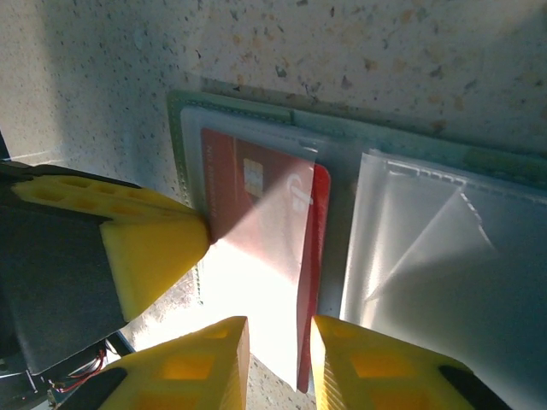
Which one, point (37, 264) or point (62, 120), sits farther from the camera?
point (62, 120)

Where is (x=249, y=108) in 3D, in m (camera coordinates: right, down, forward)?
(-0.008, -0.031, 0.105)

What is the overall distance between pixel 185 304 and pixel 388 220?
0.153 m

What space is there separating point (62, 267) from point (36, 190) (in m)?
0.031

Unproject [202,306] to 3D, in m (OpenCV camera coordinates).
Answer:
(-0.039, 0.053, 0.180)

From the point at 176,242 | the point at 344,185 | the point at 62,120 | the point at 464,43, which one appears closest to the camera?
the point at 464,43

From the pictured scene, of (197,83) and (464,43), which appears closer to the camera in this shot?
(464,43)

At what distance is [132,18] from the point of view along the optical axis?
5.34 inches

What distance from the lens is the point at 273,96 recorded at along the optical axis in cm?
9.7

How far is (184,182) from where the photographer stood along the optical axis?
15.0 cm

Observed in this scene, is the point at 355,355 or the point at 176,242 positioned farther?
the point at 176,242

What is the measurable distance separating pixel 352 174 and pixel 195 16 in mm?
76

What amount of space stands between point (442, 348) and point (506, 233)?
3.5 cm

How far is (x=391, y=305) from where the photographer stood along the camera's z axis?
3.48 inches

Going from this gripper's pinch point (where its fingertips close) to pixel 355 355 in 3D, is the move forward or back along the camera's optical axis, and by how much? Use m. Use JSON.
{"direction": "back", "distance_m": 0.023}

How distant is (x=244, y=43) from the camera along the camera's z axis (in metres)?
0.098

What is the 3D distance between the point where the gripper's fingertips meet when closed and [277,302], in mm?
28

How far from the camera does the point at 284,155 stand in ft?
0.306

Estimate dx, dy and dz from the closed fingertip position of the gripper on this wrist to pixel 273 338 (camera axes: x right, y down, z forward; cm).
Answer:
(-0.2, 1.7, 4.0)

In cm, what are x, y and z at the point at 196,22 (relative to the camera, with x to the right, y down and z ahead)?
(-2.6, -6.1, 11.0)

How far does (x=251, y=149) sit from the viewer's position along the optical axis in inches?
4.01

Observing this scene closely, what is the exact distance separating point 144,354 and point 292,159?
58 millimetres

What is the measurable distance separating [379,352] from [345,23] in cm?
7.3

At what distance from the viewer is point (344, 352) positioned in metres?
0.069

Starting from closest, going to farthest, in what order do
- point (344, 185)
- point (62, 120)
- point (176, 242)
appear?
point (344, 185) → point (176, 242) → point (62, 120)

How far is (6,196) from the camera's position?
9.9 cm

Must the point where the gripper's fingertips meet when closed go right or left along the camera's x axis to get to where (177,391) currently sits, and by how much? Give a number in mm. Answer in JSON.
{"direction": "left", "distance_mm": 18}
